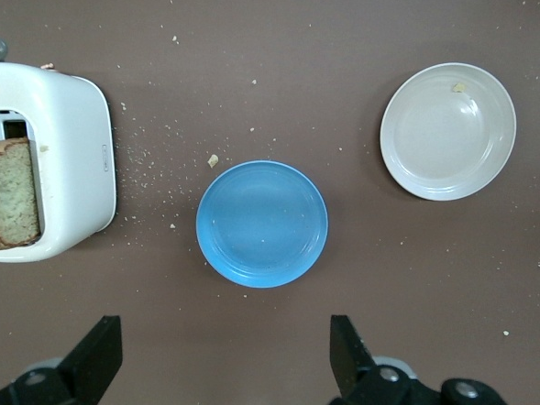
end effector lateral offset to the bread slice at x=1, y=199:
230 mm left.
distance, fingertips to the white toaster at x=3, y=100:
358 mm.
fingertip-to-blue plate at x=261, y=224 distance:
391 mm.
Vertical end effector aim correction toward the bread slice at x=1, y=199 (wrist cam):
Up.
